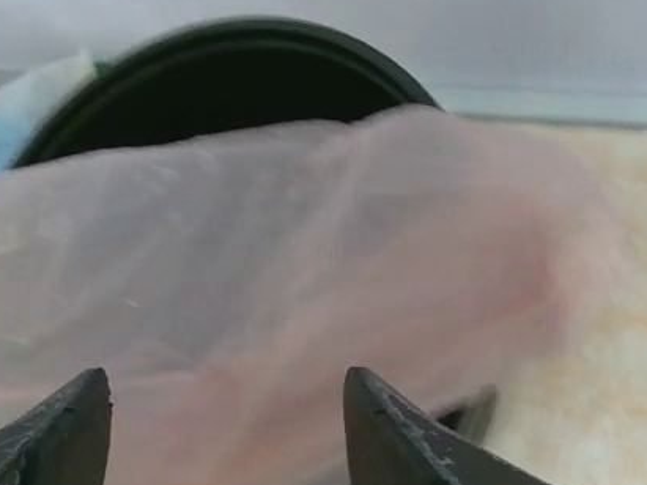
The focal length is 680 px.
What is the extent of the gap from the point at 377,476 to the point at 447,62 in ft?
1.51

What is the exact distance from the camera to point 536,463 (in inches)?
17.66

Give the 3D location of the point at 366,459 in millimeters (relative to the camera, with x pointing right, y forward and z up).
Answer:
(7, 123, -39)

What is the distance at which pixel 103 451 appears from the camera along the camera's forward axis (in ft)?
0.43

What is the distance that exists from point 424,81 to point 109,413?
1.538 ft

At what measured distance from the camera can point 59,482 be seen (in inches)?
3.78

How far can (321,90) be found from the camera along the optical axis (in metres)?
0.30

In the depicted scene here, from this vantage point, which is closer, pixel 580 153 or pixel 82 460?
pixel 82 460

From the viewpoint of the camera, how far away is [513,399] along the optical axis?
46.6cm

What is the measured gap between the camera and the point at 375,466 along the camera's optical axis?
0.12 m

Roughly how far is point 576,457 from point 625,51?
0.26m

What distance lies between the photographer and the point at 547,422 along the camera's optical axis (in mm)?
455

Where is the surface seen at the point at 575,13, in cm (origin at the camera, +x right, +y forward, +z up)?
(15.4, 44.9, 14.1)

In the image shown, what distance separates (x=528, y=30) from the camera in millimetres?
477

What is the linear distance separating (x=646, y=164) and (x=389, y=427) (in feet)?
1.43

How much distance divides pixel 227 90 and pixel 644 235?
30.4cm

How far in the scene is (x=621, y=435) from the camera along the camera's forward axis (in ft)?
1.44

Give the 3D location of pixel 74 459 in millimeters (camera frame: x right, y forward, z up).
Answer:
(-41, 106, -36)

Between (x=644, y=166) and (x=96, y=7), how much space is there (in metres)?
0.45

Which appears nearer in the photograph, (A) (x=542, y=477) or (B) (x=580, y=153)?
(A) (x=542, y=477)

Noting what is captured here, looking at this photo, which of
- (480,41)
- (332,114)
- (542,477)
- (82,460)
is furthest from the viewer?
(480,41)

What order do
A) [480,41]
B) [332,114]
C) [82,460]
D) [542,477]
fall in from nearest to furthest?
1. [82,460]
2. [332,114]
3. [542,477]
4. [480,41]

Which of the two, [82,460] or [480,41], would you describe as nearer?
[82,460]
